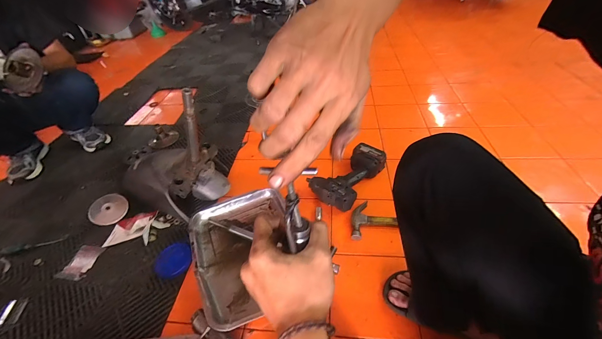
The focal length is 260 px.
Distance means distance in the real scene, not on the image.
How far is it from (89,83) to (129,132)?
0.343m

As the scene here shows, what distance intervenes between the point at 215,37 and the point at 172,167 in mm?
1938

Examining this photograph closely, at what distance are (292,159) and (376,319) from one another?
577 millimetres

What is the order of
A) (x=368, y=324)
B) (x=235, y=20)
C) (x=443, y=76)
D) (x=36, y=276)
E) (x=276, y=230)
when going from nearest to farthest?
1. (x=276, y=230)
2. (x=368, y=324)
3. (x=36, y=276)
4. (x=443, y=76)
5. (x=235, y=20)

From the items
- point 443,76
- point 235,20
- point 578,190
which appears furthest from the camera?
point 235,20

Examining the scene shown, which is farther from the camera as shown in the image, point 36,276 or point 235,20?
point 235,20

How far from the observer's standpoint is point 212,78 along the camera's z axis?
69.51 inches

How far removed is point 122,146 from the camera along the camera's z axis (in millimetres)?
1241

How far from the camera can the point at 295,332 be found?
0.731 ft

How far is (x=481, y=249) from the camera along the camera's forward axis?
36.0 centimetres

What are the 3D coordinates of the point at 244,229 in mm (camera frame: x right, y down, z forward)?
(-172, 181, 791)

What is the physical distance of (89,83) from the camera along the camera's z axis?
101.5 centimetres

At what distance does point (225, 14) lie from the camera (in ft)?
7.227

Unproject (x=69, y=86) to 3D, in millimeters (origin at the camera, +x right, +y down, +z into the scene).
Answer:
(-882, -317, 989)

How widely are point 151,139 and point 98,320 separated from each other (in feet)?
2.567

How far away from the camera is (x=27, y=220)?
0.915m

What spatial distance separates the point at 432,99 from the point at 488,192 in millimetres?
1269

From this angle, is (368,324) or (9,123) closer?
(368,324)

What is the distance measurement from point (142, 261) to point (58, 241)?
327mm

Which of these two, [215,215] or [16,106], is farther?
[16,106]

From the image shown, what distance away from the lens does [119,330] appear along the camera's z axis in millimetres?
636

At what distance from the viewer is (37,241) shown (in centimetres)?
83.6

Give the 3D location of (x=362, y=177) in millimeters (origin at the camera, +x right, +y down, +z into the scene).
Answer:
(208, 28, 873)
